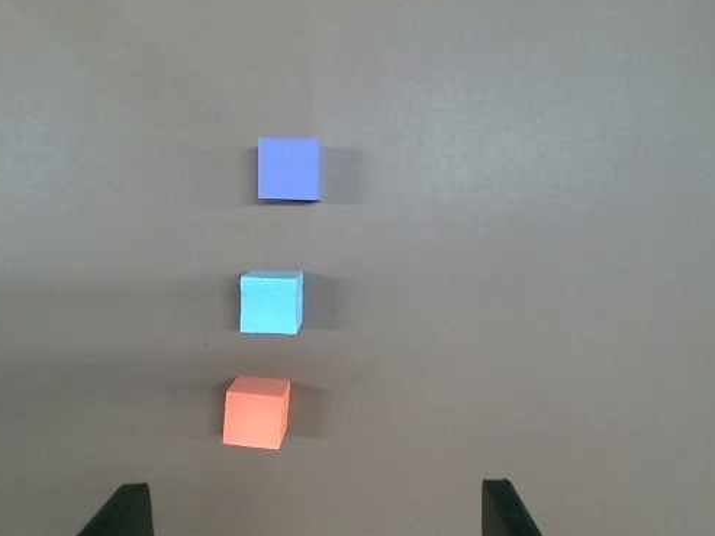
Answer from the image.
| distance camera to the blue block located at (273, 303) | 57.5 centimetres |
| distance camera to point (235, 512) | 67.3 centimetres |
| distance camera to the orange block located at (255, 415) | 59.6 centimetres |
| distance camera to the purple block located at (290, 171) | 56.2 centimetres |
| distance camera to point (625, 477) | 65.7 centimetres |
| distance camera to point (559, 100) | 60.3 centimetres |
